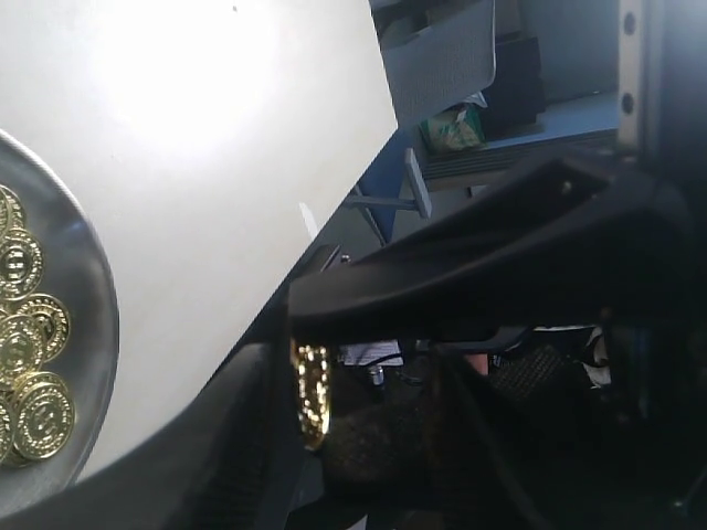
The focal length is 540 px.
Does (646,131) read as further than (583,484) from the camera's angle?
Yes

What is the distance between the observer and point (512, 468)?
7.3 centimetres

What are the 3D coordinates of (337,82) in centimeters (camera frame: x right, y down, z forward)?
(-1.7, -19.0, 65.2)

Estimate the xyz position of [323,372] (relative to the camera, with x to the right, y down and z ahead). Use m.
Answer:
(-0.007, 0.031, 0.128)

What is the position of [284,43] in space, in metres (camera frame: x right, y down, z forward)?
(-0.066, -0.194, 0.538)

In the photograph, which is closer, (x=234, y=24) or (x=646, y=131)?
(x=646, y=131)

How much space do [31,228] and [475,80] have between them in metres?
1.10

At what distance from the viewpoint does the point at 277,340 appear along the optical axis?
1.551ft

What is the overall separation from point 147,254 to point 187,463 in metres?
0.29

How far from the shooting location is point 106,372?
296mm

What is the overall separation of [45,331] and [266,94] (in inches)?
11.67

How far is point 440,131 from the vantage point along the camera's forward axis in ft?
11.28

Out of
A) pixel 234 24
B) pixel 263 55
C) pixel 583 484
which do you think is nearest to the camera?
pixel 583 484

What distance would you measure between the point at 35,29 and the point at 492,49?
3.660 feet

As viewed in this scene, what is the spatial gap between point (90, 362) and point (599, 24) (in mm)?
3677

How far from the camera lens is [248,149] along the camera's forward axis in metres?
0.46

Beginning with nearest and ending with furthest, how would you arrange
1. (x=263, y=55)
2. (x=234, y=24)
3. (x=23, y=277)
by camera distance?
(x=23, y=277), (x=234, y=24), (x=263, y=55)

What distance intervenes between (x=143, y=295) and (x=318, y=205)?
0.867 feet

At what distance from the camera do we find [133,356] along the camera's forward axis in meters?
0.32

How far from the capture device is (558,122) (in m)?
3.38

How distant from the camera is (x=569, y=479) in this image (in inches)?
2.76

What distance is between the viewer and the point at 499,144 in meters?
3.37
